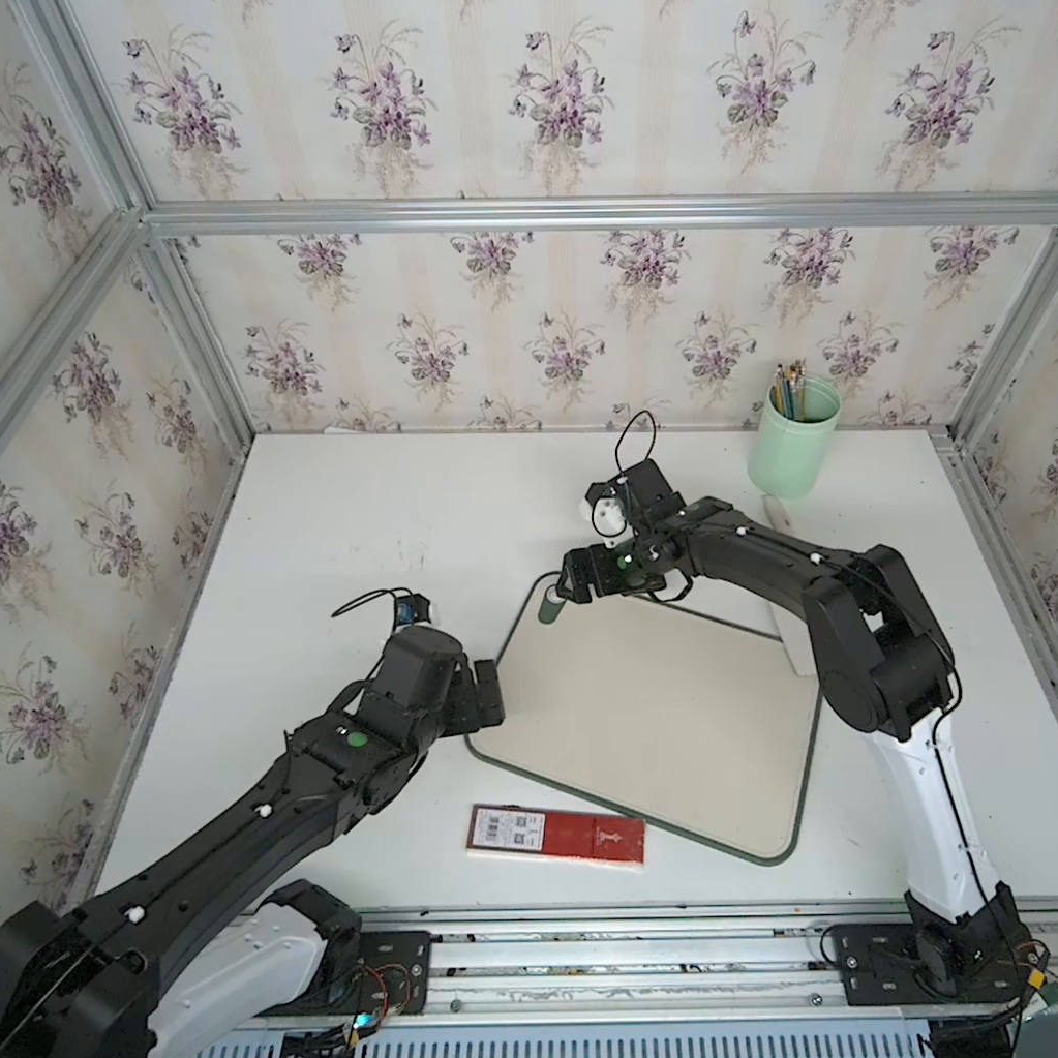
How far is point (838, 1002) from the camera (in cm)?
74.0
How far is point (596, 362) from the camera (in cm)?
118.7
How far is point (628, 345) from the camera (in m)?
1.16
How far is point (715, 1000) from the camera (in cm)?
73.6
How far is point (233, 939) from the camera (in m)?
0.58
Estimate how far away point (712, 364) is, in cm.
119.2
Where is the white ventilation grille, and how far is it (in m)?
(383, 1049), 0.710 m
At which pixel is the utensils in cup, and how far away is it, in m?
(789, 382), 1.050 m
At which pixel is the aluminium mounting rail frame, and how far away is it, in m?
(515, 964), 0.761 m
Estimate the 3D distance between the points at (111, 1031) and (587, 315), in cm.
95.6
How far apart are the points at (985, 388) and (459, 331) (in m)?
0.82
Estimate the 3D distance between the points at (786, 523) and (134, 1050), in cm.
91.3
